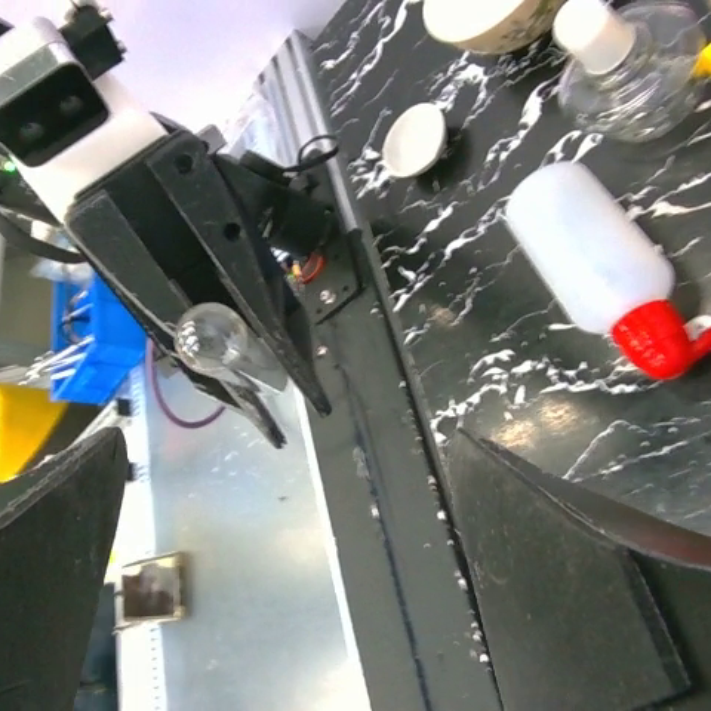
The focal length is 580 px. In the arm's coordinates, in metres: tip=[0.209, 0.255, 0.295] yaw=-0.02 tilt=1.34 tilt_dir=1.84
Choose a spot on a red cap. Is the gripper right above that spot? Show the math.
Red cap: pixel (651, 336)
Where the gripper would land: (679, 502)
Gap right in the image ≈ 0.016 m (as if seen from straight overhead; perspective puts the point's pixel left of the landing spot)
Gap up in the image ≈ 0.083 m
Image right, in the arm's axes = (cos(yaw), sin(yaw)) = (cos(-0.02), sin(-0.02)) = (1.000, -0.020)
Image up, in the arm's axes = (-sin(yaw), cos(yaw)) = (0.020, 1.000)
Move = gap right × image right + gap up × image up = 0.016 × (1.000, -0.020) + 0.083 × (0.020, 1.000) = (0.018, 0.083) m
Goal = tip + move = (0.209, 0.255) + (0.018, 0.083) = (0.227, 0.338) m
Distance to move = √(0.018² + 0.083²) = 0.085 m
Lined up (within 0.02 m)? 0.085 ≥ 0.02, so no
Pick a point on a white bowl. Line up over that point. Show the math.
White bowl: pixel (414, 144)
Where the gripper would land: (679, 502)
Gap right in the image ≈ -0.139 m
Gap up in the image ≈ 0.318 m
Image right, in the arm's axes = (cos(yaw), sin(yaw)) = (cos(-0.02), sin(-0.02)) = (1.000, -0.020)
Image up, in the arm's axes = (-sin(yaw), cos(yaw)) = (0.020, 1.000)
Move = gap right × image right + gap up × image up = -0.139 × (1.000, -0.020) + 0.318 × (0.020, 1.000) = (-0.133, 0.321) m
Goal = tip + move = (0.209, 0.255) + (-0.133, 0.321) = (0.076, 0.576) m
Distance to move = √((-0.133)² + 0.321²) = 0.347 m
Lined up to begin with (within 0.02 m)? 0.347 ≥ 0.02, so no
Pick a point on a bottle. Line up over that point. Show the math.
Bottle: pixel (631, 85)
Where the gripper would land: (679, 502)
Gap right in the image ≈ 0.040 m (as if seen from straight overhead; perspective puts the point's pixel left of the landing spot)
Gap up in the image ≈ 0.228 m
Image right, in the arm's axes = (cos(yaw), sin(yaw)) = (cos(-0.02), sin(-0.02)) = (1.000, -0.020)
Image up, in the arm's axes = (-sin(yaw), cos(yaw)) = (0.020, 1.000)
Move = gap right × image right + gap up × image up = 0.040 × (1.000, -0.020) + 0.228 × (0.020, 1.000) = (0.045, 0.227) m
Goal = tip + move = (0.209, 0.255) + (0.045, 0.227) = (0.254, 0.482) m
Distance to move = √(0.045² + 0.227²) = 0.231 m
Lined up to begin with (within 0.02 m)? 0.231 ≥ 0.02, so no
